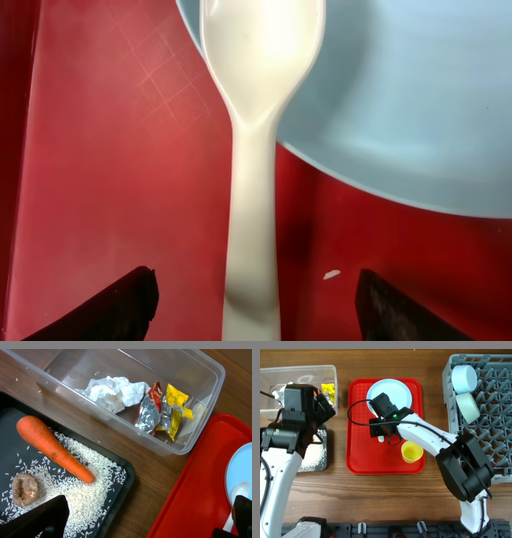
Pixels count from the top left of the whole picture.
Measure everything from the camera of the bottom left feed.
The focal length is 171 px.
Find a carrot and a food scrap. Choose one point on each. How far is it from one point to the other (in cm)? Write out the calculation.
Carrot: pixel (54, 449), depth ~ 27.2 cm
Food scrap: pixel (24, 490), depth ~ 25.7 cm
Gap in the image plane ~ 7.4 cm
Depth gap = 27.2 - 25.7 = 1.5 cm
Total distance = sqrt(gap in the image plane**2 + depth gap**2) = sqrt(7.4**2 + 1.5**2) = 7.6 cm
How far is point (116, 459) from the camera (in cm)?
30.1
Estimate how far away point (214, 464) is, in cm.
35.9
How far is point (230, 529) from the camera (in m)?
0.316
